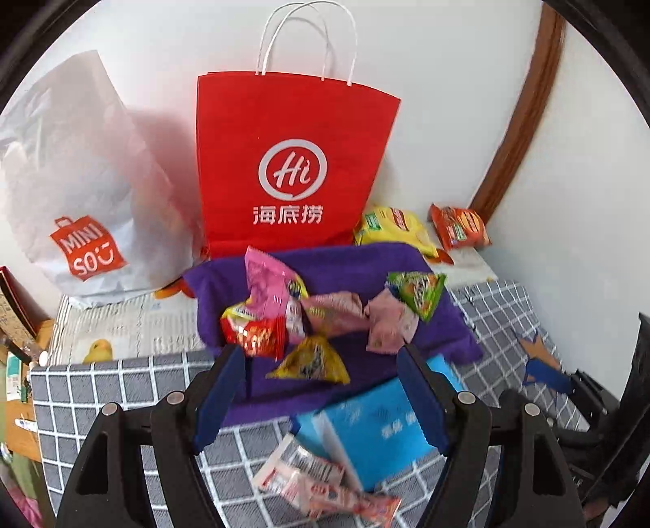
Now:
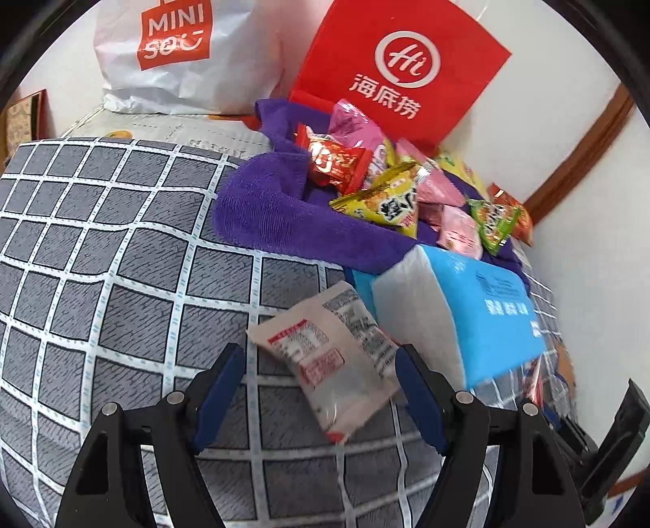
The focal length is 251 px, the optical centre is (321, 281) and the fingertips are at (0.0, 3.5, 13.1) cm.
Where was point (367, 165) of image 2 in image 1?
[284, 327]
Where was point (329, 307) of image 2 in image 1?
[285, 458]
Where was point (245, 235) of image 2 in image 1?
[224, 422]
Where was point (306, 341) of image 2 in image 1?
[279, 482]
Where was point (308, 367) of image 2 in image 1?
[285, 495]
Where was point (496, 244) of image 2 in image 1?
[428, 313]
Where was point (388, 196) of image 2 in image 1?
[301, 365]
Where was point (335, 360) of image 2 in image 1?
[295, 487]
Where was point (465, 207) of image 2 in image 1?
[392, 289]
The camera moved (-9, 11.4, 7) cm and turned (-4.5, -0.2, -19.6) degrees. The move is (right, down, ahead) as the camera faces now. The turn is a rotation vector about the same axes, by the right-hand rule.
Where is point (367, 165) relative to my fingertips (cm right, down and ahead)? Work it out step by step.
Same point in image 1: (284, 327)
Lens distortion: too large to triangulate
Estimated depth: about 19.8 cm
Right of the camera: about 4.1 cm
Down from the camera: about -10.1 cm
From the fingertips = (right, down, depth) - fingertips = (4.1, -10.1, 19.8) - (0.0, 3.5, 13.1) = (4.1, -13.6, 6.7) cm
Would closing now pinch that exact spot? no
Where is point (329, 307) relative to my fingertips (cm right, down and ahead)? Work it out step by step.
Same point in image 1: (285, 458)
Lens distortion: too large to triangulate
Estimated depth: about 13.4 cm
Right of the camera = (x - centre x) * depth / focal length = (329 - 321) * 13.4 / 251 = 0.4 cm
Down from the camera = (y - centre y) * depth / focal length = (307 - 281) * 13.4 / 251 = 1.4 cm
From the fingertips = (right, down, depth) - fingertips = (0.4, 1.4, 13.4) - (0.0, 3.5, 13.1) = (0.4, -2.1, 0.3) cm
Would closing now pinch that exact spot? no
